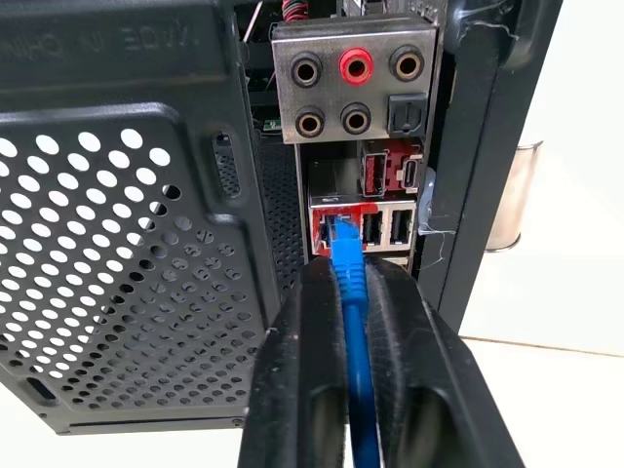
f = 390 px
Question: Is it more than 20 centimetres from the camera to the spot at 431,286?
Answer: no

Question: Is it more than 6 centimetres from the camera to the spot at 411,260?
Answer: yes

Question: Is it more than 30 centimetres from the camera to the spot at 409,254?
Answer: no

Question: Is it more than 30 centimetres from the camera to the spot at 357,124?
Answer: no

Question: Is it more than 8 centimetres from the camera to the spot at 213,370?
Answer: yes

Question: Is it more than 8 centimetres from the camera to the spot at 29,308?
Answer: yes

